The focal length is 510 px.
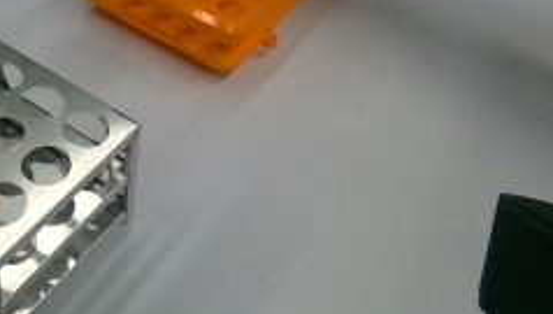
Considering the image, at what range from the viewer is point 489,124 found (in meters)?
0.390

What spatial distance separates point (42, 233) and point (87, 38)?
0.184m

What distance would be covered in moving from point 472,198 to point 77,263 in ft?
0.801

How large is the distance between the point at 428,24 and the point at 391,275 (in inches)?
9.73

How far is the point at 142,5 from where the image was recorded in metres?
0.335

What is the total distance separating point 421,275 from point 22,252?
21.1cm

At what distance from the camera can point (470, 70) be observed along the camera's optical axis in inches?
16.70

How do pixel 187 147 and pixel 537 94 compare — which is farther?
pixel 537 94

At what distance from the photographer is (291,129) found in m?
0.334

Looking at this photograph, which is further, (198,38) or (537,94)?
(537,94)

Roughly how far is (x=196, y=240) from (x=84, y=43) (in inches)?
6.50

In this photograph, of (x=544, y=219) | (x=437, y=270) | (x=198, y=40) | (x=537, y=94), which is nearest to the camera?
(x=544, y=219)

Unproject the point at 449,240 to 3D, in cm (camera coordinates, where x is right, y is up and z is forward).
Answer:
(9.9, -4.9, 31.3)

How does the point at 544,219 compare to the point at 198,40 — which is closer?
the point at 544,219

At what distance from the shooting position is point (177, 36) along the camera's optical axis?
0.329 meters

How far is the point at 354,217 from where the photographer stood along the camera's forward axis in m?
0.304

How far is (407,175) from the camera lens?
0.336 m

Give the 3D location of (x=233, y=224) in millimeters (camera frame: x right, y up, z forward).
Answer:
(-24, -37, 277)

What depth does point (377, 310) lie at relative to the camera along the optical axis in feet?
0.887

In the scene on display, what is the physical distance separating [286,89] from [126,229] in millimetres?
156

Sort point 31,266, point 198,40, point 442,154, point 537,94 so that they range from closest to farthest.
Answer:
point 31,266 → point 198,40 → point 442,154 → point 537,94

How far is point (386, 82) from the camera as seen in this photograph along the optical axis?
0.389 m

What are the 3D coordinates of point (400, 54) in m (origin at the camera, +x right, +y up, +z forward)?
(0.094, 0.079, 0.415)
